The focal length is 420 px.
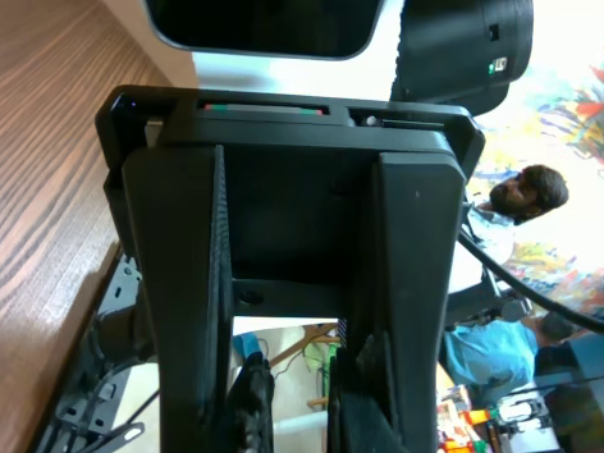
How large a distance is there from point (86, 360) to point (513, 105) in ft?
7.191

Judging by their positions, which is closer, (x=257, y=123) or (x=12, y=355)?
(x=257, y=123)

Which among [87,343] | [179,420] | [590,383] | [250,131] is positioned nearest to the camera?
[179,420]

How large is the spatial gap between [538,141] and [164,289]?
2489 mm

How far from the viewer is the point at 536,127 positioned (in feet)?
6.921

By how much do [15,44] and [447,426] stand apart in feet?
5.455

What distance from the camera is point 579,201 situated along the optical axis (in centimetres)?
240.2

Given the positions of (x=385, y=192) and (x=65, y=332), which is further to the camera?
(x=65, y=332)

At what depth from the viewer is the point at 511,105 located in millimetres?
2050

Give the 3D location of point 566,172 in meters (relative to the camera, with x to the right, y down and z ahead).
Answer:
(1.483, -0.305, 2.275)

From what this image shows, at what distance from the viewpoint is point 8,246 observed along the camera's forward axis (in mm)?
443

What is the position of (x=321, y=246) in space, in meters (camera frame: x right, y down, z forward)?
(0.005, 0.005, 0.112)

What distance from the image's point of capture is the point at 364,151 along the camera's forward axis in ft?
0.299

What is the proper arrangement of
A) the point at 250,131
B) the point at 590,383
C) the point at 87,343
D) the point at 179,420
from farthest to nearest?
the point at 590,383, the point at 87,343, the point at 250,131, the point at 179,420

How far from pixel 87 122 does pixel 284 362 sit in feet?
5.791

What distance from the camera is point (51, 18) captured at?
600 mm

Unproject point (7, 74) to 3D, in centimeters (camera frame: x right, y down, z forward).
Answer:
(-35.8, -18.4, 50.8)

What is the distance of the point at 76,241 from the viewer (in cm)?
51.6

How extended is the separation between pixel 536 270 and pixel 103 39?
2944 millimetres

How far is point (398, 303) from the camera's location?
80 millimetres

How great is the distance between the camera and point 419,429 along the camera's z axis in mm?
73

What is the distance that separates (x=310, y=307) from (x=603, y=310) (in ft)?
12.327

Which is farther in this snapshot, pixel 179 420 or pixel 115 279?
pixel 115 279
